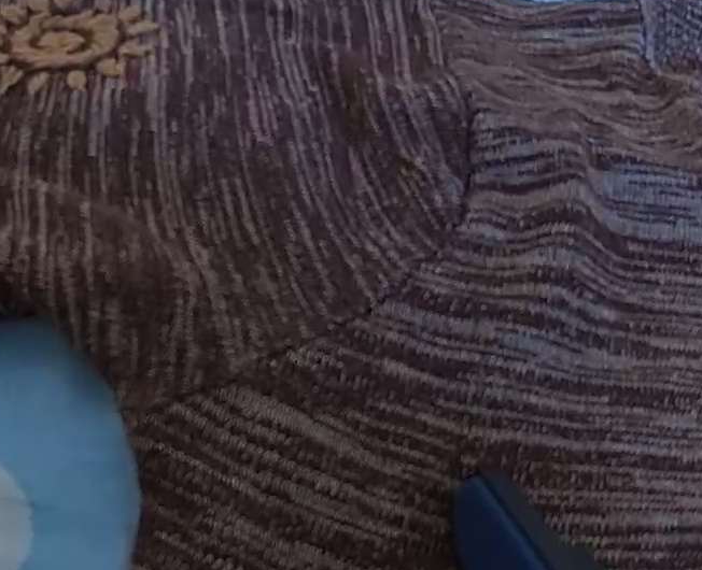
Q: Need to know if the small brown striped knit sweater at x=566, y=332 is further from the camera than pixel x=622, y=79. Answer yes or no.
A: No
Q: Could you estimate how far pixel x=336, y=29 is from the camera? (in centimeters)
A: 19.2cm
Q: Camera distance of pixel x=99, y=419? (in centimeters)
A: 10.7cm
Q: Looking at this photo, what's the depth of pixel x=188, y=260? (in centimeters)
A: 12.2cm
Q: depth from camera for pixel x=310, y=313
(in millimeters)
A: 124mm
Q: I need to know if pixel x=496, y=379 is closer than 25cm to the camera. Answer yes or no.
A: Yes
